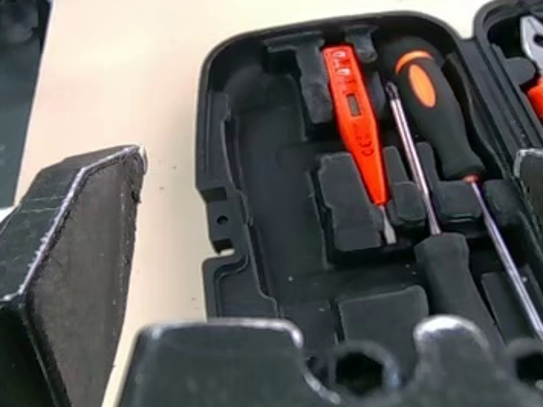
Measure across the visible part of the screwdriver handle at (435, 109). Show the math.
Physical span ~ 2.4 cm
Opposite edges: (413, 121), (456, 99)
Span in the image = sqrt((456 - 413)**2 + (121 - 99)**2) = 48 px
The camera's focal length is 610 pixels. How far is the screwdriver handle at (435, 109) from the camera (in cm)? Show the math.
Distance from the camera = focal length * physical span / span in the image = 610 * 2.4 / 48 = 30.5 cm
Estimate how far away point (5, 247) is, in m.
0.063
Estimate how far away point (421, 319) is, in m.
0.228
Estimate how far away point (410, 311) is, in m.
0.230
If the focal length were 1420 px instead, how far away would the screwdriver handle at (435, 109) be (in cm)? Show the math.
Distance from the camera = focal length * physical span / span in the image = 1420 * 2.4 / 48 = 71.0 cm
